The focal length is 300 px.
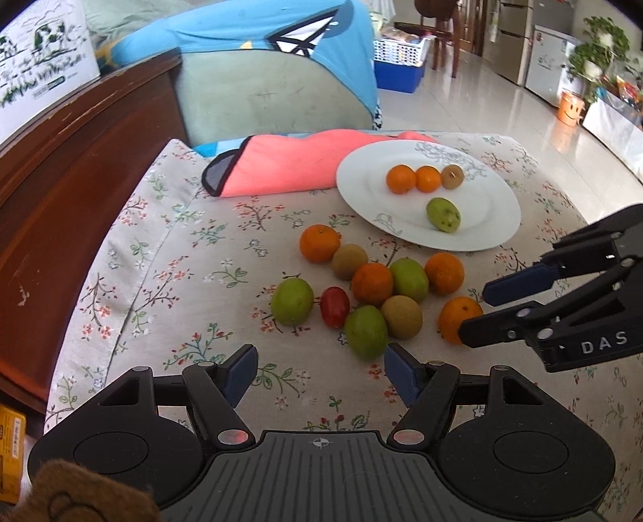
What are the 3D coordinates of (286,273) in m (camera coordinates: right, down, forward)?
(-0.029, -0.003, 0.245)

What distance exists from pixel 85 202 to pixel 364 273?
10.66 inches

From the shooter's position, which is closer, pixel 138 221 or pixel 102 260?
pixel 102 260

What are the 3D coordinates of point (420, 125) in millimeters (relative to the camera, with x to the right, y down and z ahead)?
(453, -701, 1204)

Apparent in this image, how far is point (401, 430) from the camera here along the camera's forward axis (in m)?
0.062

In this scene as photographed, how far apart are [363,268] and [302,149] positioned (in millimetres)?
197

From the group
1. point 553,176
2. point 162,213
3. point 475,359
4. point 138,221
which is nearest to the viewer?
point 475,359

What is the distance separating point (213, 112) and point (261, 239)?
30.5cm

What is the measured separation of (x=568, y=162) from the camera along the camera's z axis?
1087mm

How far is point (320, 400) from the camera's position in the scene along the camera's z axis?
0.180 meters

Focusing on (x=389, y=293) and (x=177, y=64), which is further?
(x=177, y=64)

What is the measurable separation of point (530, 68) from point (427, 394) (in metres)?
3.314

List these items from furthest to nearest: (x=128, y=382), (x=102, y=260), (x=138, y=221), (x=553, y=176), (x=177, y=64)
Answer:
1. (x=553, y=176)
2. (x=177, y=64)
3. (x=138, y=221)
4. (x=102, y=260)
5. (x=128, y=382)

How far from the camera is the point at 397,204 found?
0.289 meters

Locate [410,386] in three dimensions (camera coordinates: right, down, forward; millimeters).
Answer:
(33, 41, 105)

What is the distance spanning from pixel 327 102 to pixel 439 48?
2.640 meters

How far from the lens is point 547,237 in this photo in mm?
262

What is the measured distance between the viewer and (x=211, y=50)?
0.335m

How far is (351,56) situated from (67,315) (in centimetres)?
47.7

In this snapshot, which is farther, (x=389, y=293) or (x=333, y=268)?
(x=333, y=268)

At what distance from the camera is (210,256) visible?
264 mm

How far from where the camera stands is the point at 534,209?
296mm

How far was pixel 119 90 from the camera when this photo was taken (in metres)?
0.221
